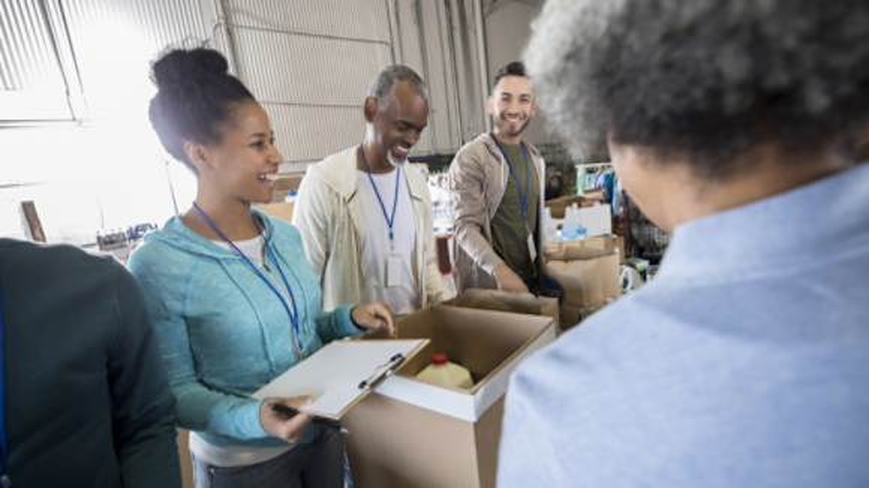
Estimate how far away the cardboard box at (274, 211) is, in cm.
288.1
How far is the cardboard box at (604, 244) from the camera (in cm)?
238.5
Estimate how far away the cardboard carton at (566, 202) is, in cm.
295.5
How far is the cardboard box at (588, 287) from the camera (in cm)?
151.7
